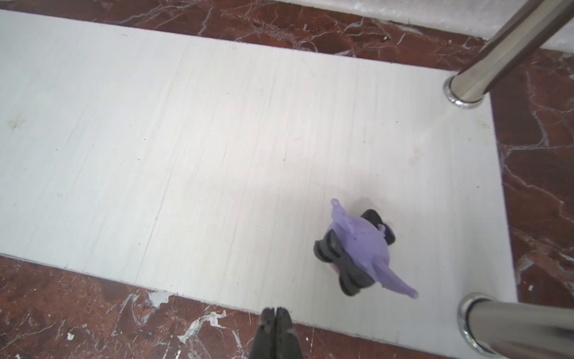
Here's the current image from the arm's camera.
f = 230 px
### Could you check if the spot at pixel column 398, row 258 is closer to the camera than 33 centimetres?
Yes

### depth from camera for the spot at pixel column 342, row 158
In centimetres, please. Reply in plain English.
The distance from the camera to the spot at pixel column 342, row 158 is 17 centimetres.

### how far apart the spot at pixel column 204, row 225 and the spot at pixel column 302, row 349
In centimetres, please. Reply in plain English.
Measured point to point, the spot at pixel column 204, row 225 and the spot at pixel column 302, row 349 are 13 centimetres apart.

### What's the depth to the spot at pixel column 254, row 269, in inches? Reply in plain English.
The spot at pixel column 254, row 269 is at a depth of 6 inches.

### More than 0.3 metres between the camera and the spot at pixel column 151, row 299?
No

